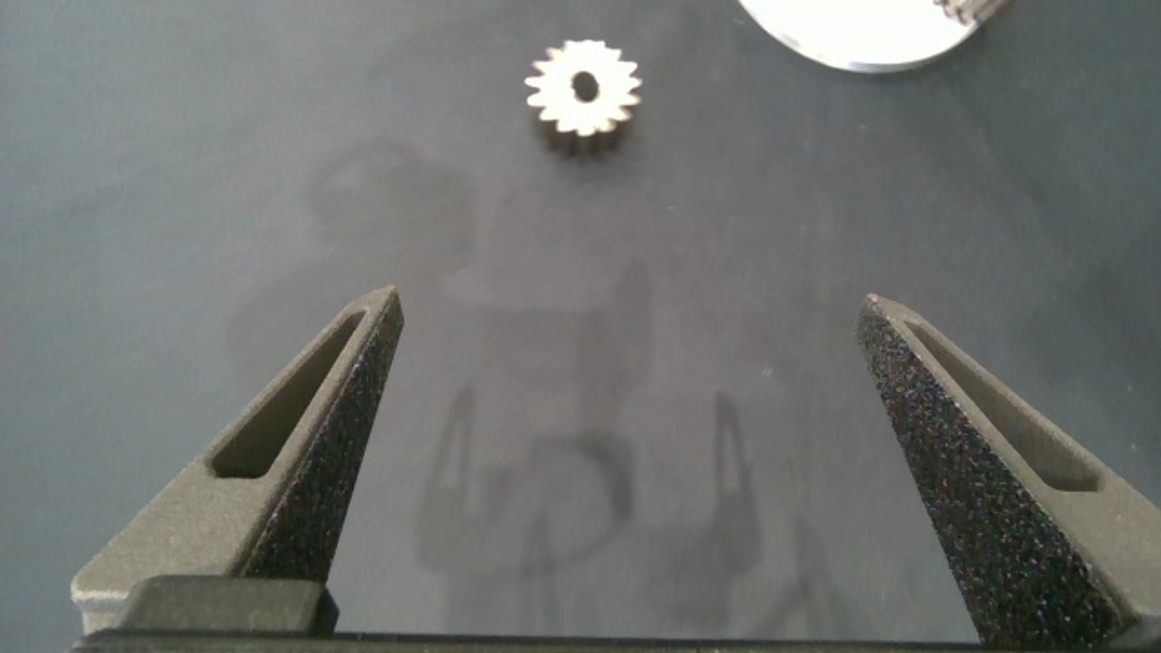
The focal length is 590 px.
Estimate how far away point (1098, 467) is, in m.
0.080
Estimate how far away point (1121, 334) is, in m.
0.265
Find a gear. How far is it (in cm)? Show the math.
Location: (586, 82)
Edges: (584, 40), (584, 151)
Apparent size = 151 − 40 = 111 px
Physical size ≈ 4.5 cm
Distance from the camera = focal length × physical size / apparent size = 590 × 4.5 / 111 = 23.9 cm
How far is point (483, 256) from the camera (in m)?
0.250
